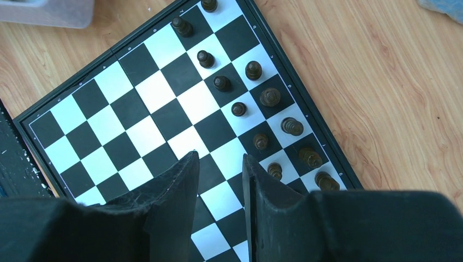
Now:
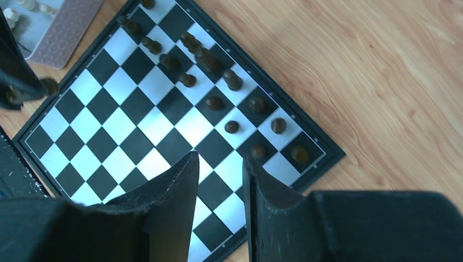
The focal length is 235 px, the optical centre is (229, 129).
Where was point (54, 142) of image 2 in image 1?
[65, 135]
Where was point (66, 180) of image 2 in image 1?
[72, 178]
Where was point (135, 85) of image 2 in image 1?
[173, 96]
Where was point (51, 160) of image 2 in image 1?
[57, 153]
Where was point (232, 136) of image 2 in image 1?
hidden
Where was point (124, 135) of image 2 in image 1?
[150, 148]
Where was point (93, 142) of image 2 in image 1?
[112, 146]
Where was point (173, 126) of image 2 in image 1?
[208, 152]
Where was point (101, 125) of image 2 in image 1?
[125, 130]
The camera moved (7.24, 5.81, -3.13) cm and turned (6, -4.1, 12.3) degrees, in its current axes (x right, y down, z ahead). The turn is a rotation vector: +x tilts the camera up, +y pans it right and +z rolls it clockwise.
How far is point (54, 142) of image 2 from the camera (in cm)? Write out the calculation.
Match in image 1: (65, 135)
Lens distortion: small
Corrected for the turn = (65, 135) rotated by (-6, 4.1, -12.3) degrees = (94, 191)
Parallax in y = 191 − 142 = 49 px
Pixels from centre = 191 − 129 = 62 px
Depth = (focal length × move down − pixels from centre × move ahead) ÷ parallax = (235 × 5.81 − 62 × (-3.13)) ÷ 49 = (1365.35 − (-194.06)) ÷ 49 = 1559.41 ÷ 49 = 31.8 cm
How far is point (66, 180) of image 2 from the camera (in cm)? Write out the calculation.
Match in image 1: (72, 178)
Lens distortion: small
Corrected for the turn = (72, 178) rotated by (-6, 4.1, -12.3) degrees = (107, 232)
Parallax in y = 232 − 180 = 52 px
Pixels from centre = 232 − 129 = 103 px
Depth = (focal length × move down − pixels from centre × move ahead) ÷ parallax = (235 × 5.81 − 103 × (-3.13)) ÷ 52 = (1365.35 − (-322.39)) ÷ 52 = 1687.74 ÷ 52 = 32.5 cm
